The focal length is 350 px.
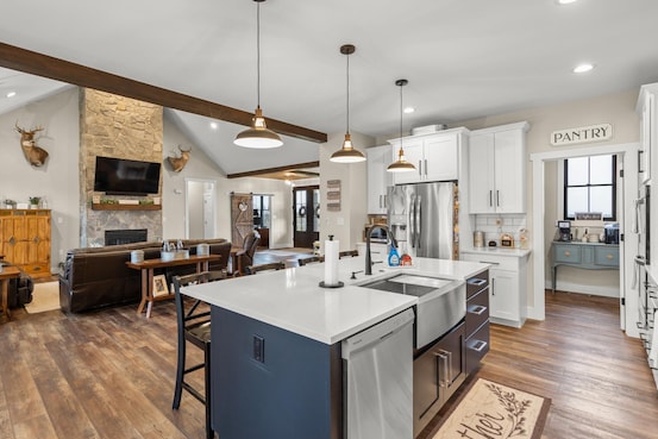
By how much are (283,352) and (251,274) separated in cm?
134

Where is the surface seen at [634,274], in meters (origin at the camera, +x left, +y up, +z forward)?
(-3.17, -0.57, 3.74)

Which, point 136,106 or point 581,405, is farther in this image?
point 136,106

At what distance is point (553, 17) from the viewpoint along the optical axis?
7.87ft

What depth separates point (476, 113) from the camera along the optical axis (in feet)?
15.2

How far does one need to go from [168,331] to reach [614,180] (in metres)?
6.76

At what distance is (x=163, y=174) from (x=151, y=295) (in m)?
5.51

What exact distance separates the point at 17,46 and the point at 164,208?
694 centimetres

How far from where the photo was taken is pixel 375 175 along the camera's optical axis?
5.57 m

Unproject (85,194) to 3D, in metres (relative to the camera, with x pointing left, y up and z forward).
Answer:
(5.20, 0.53, 7.15)

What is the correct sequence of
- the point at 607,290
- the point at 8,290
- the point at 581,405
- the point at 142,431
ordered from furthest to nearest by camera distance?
the point at 607,290
the point at 8,290
the point at 581,405
the point at 142,431

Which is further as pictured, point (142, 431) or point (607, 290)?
point (607, 290)

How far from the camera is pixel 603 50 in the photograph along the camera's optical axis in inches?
114

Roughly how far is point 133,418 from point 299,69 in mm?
3002

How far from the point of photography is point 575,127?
417cm

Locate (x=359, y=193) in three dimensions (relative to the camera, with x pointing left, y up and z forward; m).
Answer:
(-0.49, 0.42, 5.60)

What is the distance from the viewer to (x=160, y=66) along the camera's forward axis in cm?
300

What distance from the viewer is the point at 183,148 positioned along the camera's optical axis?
9.47 m

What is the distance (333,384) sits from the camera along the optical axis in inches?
54.2

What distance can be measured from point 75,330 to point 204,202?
25.2 feet

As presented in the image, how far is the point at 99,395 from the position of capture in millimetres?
2468

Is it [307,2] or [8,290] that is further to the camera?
[8,290]

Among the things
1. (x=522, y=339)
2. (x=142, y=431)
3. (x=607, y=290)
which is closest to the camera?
(x=142, y=431)
